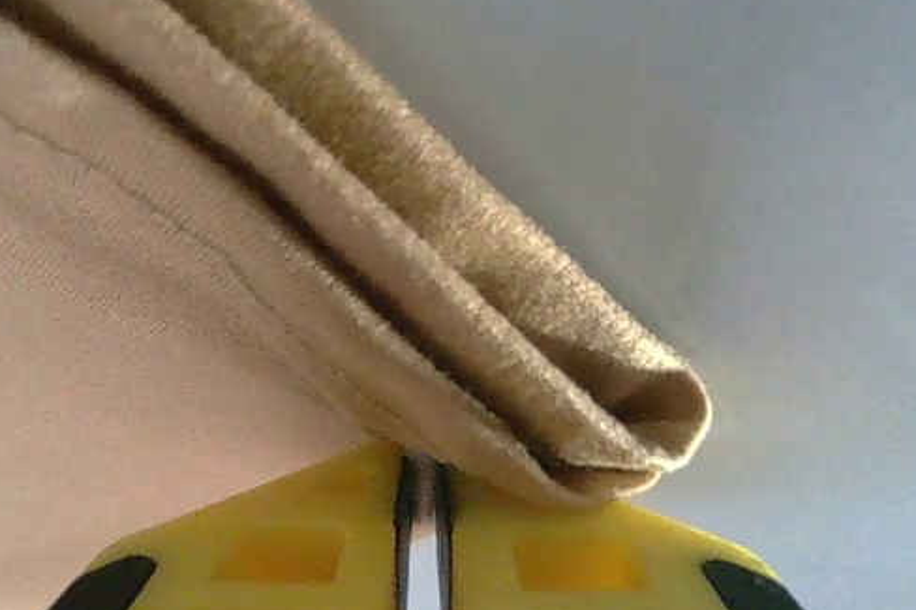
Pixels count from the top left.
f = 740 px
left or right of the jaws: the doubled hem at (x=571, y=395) Right
